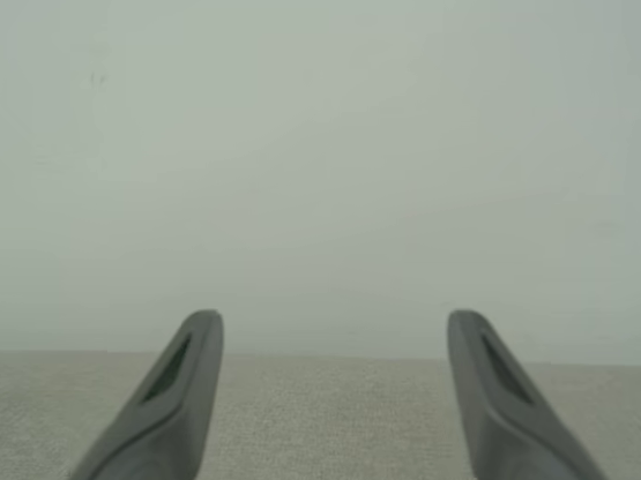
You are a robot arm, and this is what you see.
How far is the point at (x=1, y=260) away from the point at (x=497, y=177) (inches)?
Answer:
About 24.6 in.
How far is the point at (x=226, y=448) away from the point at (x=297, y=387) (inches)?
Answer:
About 3.6 in.
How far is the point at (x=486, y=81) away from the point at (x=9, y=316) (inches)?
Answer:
About 26.4 in.
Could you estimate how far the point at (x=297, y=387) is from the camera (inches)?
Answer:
About 17.2 in.
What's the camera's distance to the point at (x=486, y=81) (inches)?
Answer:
About 22.3 in.
